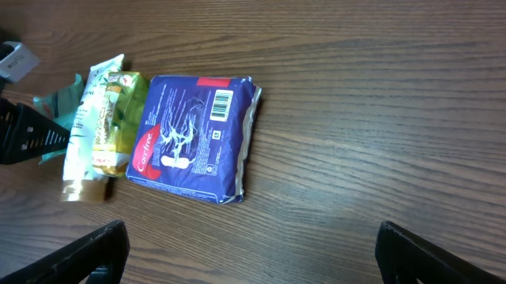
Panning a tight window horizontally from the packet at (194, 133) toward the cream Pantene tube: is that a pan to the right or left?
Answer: left
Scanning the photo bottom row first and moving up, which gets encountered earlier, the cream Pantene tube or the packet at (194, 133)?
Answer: the cream Pantene tube
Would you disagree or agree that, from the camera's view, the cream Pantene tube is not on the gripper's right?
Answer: agree
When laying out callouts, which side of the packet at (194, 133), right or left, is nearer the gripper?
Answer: right
